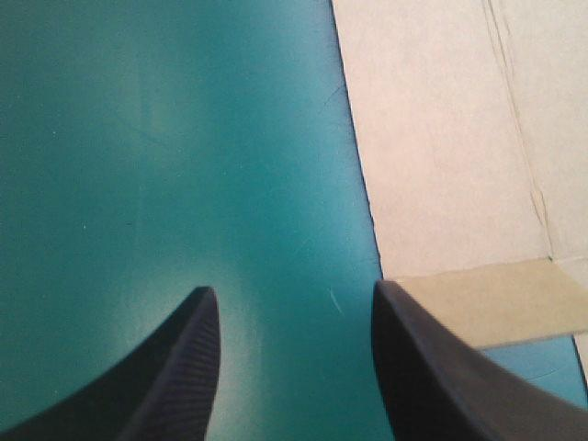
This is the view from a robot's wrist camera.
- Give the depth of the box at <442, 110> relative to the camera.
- It's roughly 11.7 inches from the lens.
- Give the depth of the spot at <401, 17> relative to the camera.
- It's roughly 12.4 inches from the lens.
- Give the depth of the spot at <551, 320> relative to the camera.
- It's roughly 10.3 inches from the lens.
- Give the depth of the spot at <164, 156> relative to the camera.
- It's roughly 13.0 inches from the lens.
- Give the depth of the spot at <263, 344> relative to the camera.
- It's roughly 11.5 inches from the lens.
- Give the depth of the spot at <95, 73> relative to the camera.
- It's roughly 13.9 inches from the lens.
